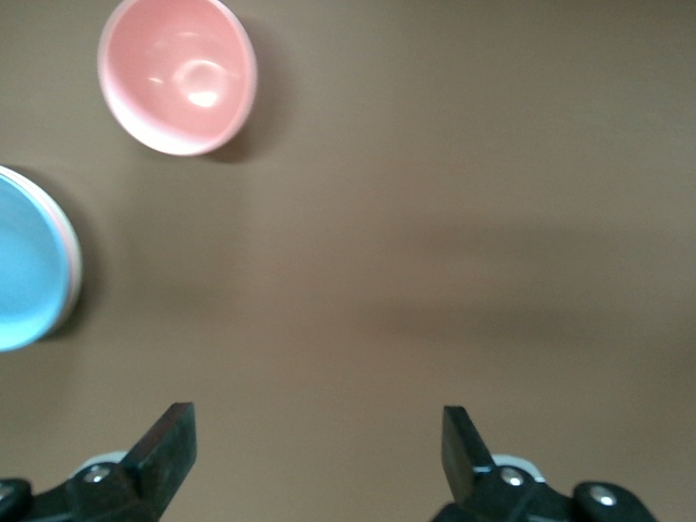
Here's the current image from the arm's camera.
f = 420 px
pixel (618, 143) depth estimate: 39.0 cm.
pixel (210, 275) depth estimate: 45.6 cm.
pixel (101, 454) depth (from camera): 52.0 cm.
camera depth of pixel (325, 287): 44.7 cm.
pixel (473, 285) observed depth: 43.1 cm.
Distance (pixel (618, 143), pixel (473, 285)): 18.8 cm.
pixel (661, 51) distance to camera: 37.1 cm.
